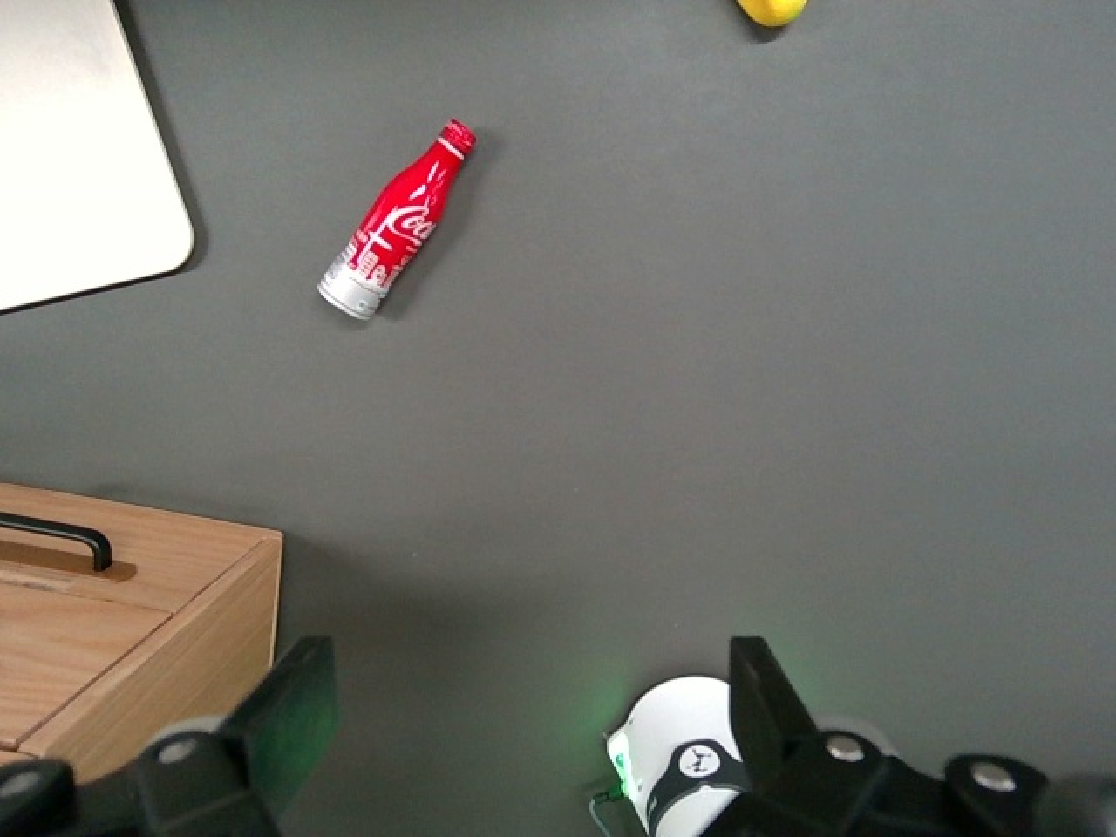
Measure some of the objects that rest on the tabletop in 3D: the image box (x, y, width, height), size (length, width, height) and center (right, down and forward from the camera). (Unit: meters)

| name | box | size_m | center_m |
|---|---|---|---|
| red Coca-Cola bottle | [319, 120, 157, 199] | [0.183, 0.051, 0.054] | [-0.131, -0.173, 0.586] |

